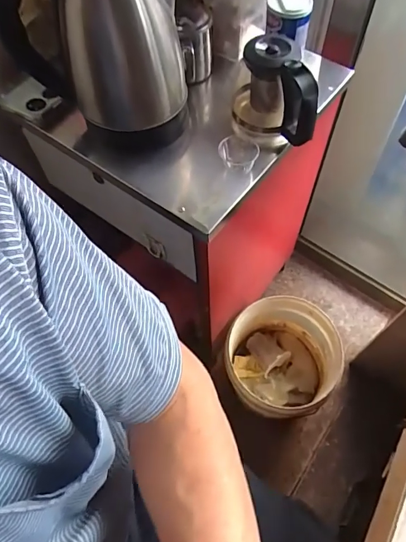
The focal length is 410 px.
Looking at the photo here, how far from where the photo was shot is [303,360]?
1.101 metres

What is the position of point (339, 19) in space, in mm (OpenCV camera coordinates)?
(277, -508, 775)

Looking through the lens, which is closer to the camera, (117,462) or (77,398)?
(77,398)

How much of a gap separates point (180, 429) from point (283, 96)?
452mm

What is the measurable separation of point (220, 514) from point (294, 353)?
854 mm

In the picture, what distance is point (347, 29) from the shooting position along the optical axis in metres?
0.784

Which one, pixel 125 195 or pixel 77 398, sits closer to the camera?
pixel 77 398

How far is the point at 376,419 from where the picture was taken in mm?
1054

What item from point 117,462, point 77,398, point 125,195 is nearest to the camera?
point 77,398

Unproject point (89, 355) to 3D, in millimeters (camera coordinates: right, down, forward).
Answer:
(-71, 53, 271)

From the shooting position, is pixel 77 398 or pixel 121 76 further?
pixel 121 76

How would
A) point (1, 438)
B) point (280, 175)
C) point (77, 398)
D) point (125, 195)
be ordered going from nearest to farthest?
point (1, 438) < point (77, 398) < point (125, 195) < point (280, 175)

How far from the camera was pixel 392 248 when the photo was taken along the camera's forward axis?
1147 millimetres

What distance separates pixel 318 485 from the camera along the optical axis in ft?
3.300

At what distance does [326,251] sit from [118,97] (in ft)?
2.943

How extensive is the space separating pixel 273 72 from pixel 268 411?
2.144 feet

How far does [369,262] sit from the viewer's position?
1.190m

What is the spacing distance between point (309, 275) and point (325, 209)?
0.213m

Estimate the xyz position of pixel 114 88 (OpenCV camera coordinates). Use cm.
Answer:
(-10.8, -22.7, 50.3)

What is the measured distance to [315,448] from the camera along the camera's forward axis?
1.036 meters

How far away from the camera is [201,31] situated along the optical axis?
0.582 m

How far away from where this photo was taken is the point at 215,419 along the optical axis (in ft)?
1.127

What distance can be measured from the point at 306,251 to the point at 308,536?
83.9 cm
